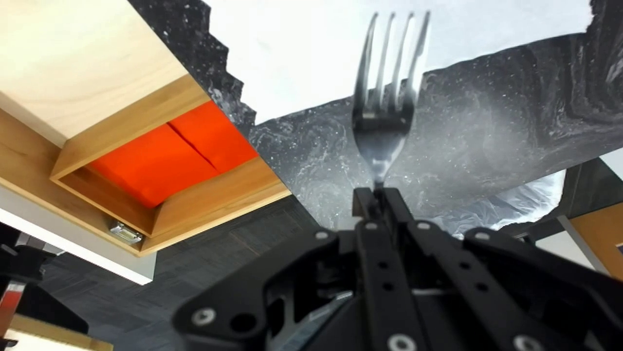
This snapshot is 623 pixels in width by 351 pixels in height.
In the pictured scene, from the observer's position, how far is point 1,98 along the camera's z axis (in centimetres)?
39.1

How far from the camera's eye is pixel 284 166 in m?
0.313

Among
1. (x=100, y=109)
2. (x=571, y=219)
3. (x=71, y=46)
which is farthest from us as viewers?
(x=571, y=219)

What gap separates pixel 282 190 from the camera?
0.454 m

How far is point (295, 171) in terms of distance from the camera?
0.320 meters

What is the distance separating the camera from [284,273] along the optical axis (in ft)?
0.330

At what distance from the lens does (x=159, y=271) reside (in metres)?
2.163

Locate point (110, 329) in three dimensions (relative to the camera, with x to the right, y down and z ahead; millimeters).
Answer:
(-1520, 1145, 2675)

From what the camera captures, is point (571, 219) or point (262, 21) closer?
point (262, 21)

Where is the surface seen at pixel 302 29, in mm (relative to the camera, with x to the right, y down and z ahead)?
(-7, -91, 223)

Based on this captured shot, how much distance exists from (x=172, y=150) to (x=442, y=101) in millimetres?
335

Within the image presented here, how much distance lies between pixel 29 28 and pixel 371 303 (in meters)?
0.430

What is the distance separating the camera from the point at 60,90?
39.6 cm

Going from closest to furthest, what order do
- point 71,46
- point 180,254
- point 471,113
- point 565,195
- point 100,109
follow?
point 471,113 → point 71,46 → point 100,109 → point 180,254 → point 565,195

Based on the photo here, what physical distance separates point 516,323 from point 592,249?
2.901 metres

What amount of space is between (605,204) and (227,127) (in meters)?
2.902

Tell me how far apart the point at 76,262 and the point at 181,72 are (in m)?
2.020

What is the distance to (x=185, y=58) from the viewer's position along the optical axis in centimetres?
22.6

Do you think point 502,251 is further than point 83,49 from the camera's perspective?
No

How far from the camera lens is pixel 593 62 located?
0.284 metres

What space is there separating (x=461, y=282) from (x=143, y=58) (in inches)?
15.63

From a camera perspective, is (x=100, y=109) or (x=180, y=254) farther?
(x=180, y=254)

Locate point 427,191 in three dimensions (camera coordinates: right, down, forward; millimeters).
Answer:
(120, 16, 378)
